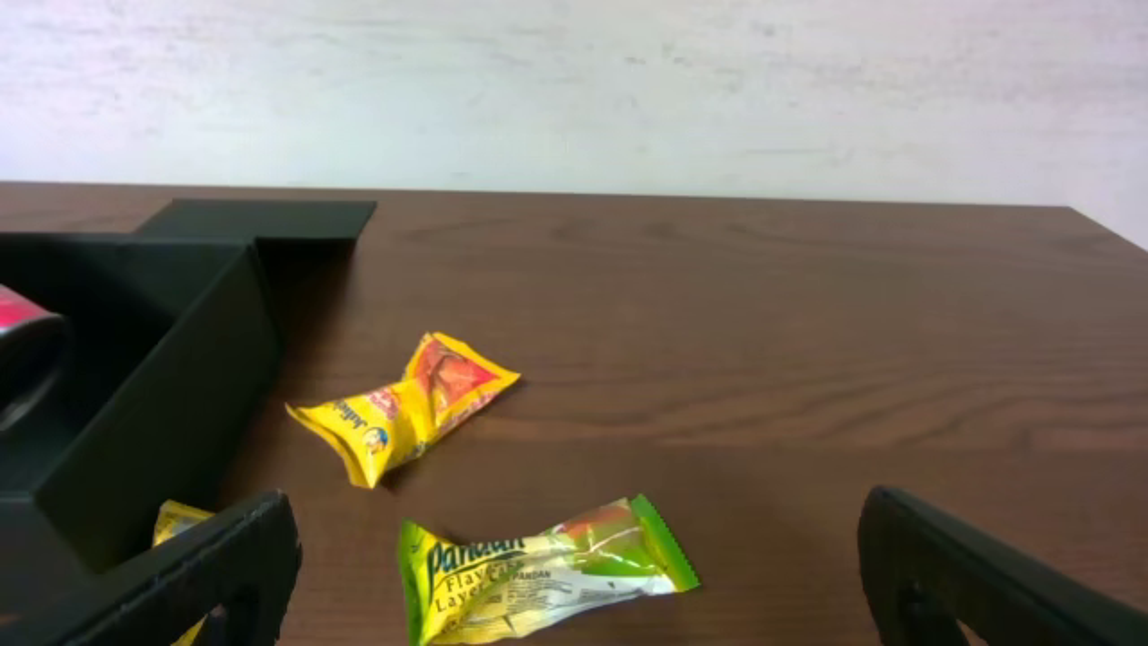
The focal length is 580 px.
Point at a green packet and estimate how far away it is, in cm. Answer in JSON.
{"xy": [495, 589], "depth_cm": 23.1}
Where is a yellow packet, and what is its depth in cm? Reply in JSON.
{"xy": [381, 424], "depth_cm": 28.9}
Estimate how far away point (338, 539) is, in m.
0.272
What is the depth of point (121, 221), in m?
0.531
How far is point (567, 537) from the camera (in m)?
0.256
